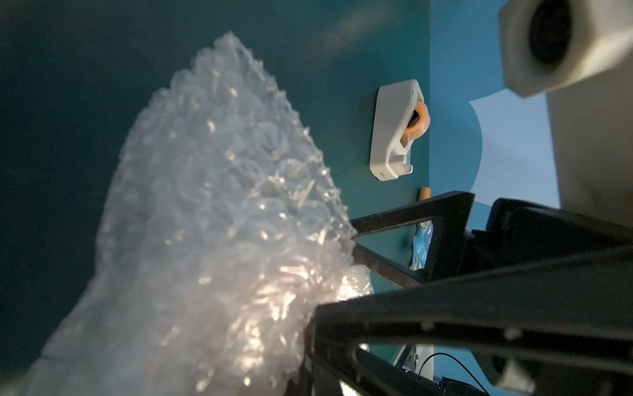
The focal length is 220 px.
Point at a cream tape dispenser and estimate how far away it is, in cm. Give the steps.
Location: (397, 130)
Edges: (373, 127), (424, 133)
Span in pixels = √((424 − 373)² + (133 − 127)²) = 51 px
Physical span ≈ 6.7 cm
Depth = focal length × physical span ÷ span in pixels = 220 × 6.7 ÷ 51 = 28.9 cm
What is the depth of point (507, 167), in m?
0.473
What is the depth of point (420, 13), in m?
0.411
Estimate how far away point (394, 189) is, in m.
0.352
